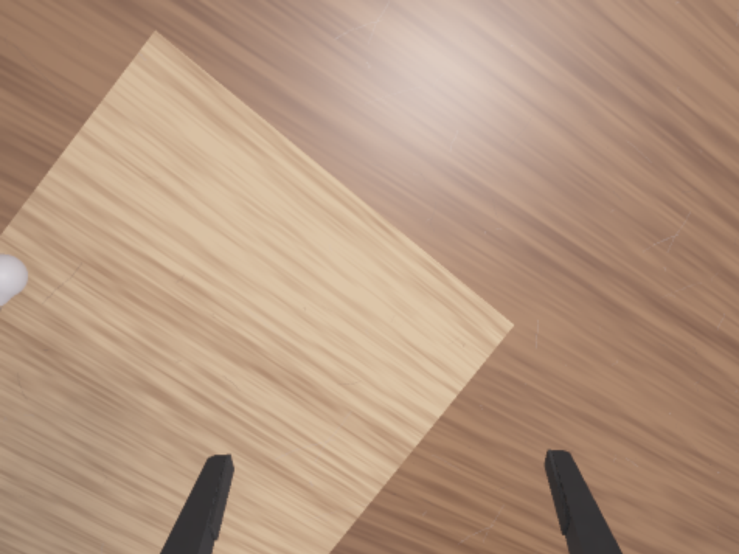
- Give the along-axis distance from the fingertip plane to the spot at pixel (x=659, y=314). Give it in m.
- Approx. 0.218 m.
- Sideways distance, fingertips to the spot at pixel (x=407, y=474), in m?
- 0.011 m right.
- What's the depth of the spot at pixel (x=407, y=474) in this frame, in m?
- Approx. 0.385 m.
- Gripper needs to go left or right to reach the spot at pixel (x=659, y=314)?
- Right.
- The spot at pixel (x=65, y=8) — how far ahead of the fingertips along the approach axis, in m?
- Approx. 0.219 m.
